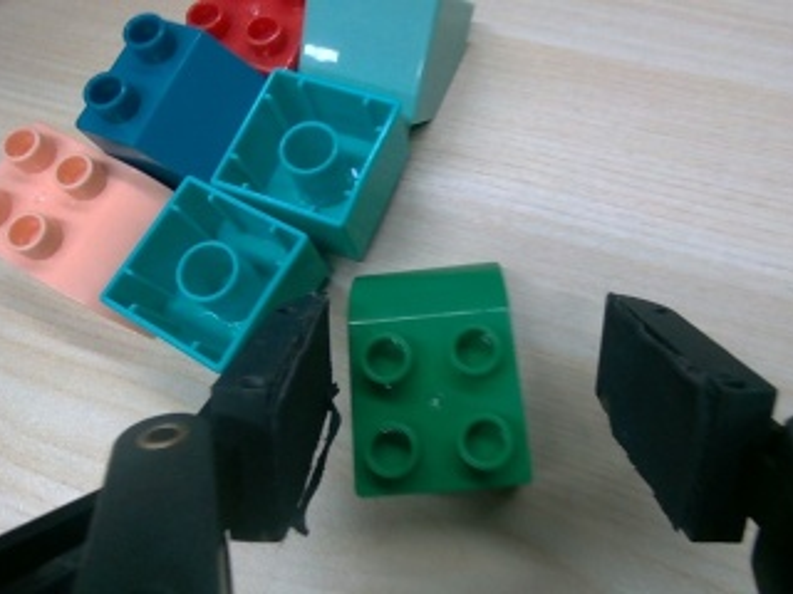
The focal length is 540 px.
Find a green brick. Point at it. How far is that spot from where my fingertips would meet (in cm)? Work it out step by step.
Where the fingertips would meet: pixel (462, 338), depth ≈ 11.2 cm
Green brick: pixel (437, 377), depth ≈ 10.5 cm
Forward = object depth − fingertip depth = 10.5 − 11.2 = -0.7 cm
Right of the fingertips ≈ -0.5 cm
Down from the fingertips ≈ 0.7 cm
Straight-line distance = √(forward² + right² + down²) = √((-0.7)² + (-0.5)² + 0.7²) = 1.1 cm
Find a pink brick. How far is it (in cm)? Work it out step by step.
Pixel: (50, 204)
Edge pixels: (42, 280), (109, 156)
Apparent size = √((109 − 42)² + (280 − 156)²) = 141 px
Real size ≈ 3.1 cm
Depth = focal length × real size ÷ apparent size = 540 × 3.1 ÷ 141 = 11.9 cm
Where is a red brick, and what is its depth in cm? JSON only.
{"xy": [244, 28], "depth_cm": 12.7}
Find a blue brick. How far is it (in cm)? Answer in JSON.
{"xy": [177, 92], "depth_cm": 11.6}
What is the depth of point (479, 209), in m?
0.132
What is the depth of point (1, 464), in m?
0.123
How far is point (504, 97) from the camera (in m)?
0.141
